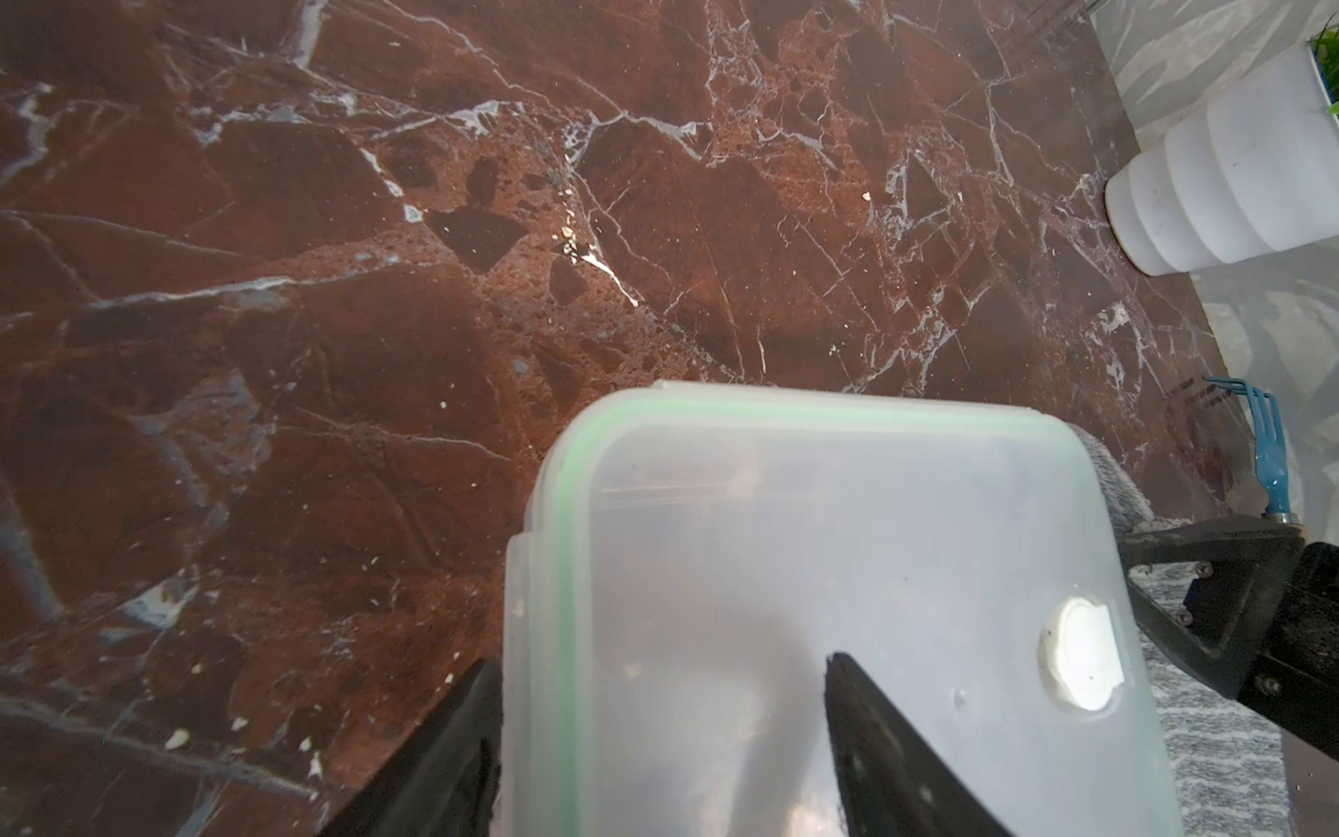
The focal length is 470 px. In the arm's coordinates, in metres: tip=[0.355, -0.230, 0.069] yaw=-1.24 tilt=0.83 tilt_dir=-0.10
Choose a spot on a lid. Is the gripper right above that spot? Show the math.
Lid: at (755, 530)
Where the gripper would land: (665, 681)
Error right in the picture ≈ 0.017 m
Error up in the picture ≈ 0.028 m
Picture right, in the arm's axes = (cos(yaw), sin(yaw)) = (cos(-1.24), sin(-1.24)) = (0.325, -0.946)
Picture up, in the arm's axes = (-sin(yaw), cos(yaw)) = (0.946, 0.325)
Move = error right · picture right + error up · picture up = 0.017 · (0.325, -0.946) + 0.028 · (0.946, 0.325) = (0.032, -0.007) m
New position = tip + move = (0.355, -0.230) + (0.032, -0.007) = (0.387, -0.237) m
Length of the move = √(0.032² + (-0.007)²) = 0.033 m
Lined up (within 0.02 m)? 0.033 ≥ 0.02, so no
